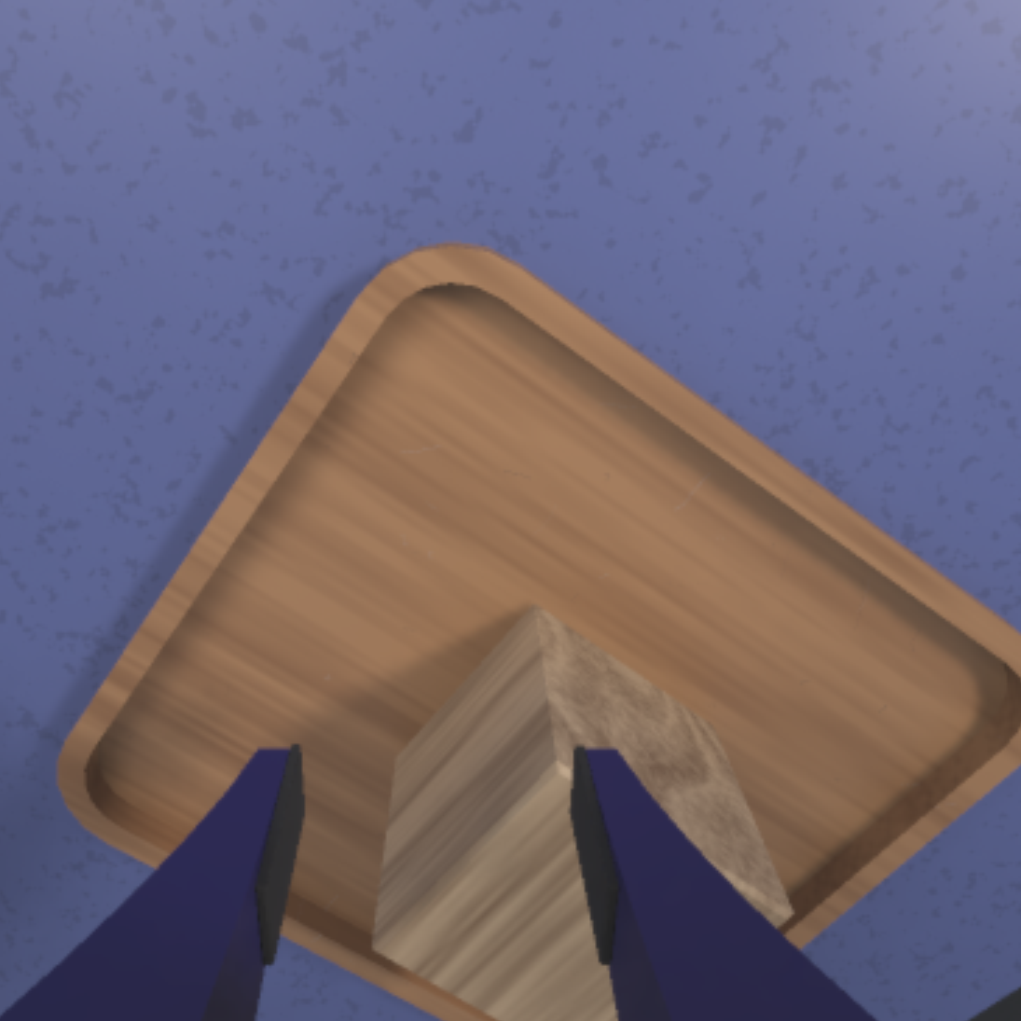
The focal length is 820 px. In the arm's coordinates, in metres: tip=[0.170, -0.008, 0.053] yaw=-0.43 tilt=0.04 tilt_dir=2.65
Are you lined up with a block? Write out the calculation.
Block: pixel (510, 832)
Where the gripper would land: (451, 539)
Error right in the image ≈ 0.012 m
Error up in the image ≈ -0.028 m
Image right, in the arm's axes = (cos(yaw), sin(yaw)) = (cos(-0.43), sin(-0.43)) = (0.909, -0.417)
Image up, in the arm's axes = (-sin(yaw), cos(yaw)) = (0.417, 0.909)
Move = error right × image right + error up × image up = 0.012 × (0.909, -0.417) + (-0.028) × (0.417, 0.909) = (-0.001, -0.030) m
New position = tip + move = (0.170, -0.008) + (-0.001, -0.030) = (0.169, -0.038) m
Length of the move = √((-0.001)² + (-0.030)²) = 0.030 m
Lined up (within 0.02 m)? 0.030 ≥ 0.02, so no
